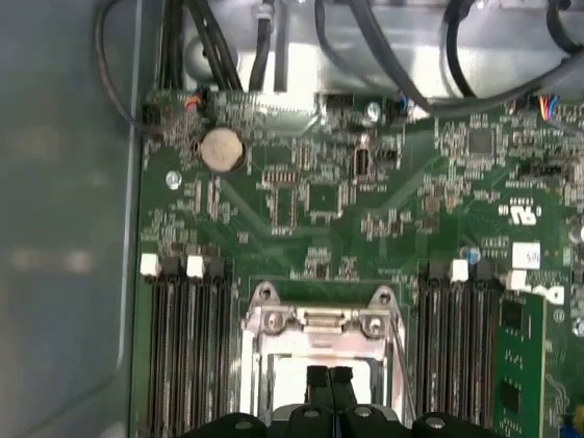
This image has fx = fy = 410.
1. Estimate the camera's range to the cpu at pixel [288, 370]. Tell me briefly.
Approximately 18.5 cm.
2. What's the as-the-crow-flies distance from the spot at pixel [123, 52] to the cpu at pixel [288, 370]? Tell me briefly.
16.0 cm
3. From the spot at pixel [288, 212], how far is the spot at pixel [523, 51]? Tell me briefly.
About 14.7 cm apart.
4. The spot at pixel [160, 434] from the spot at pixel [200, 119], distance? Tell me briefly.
roughly 15.0 cm
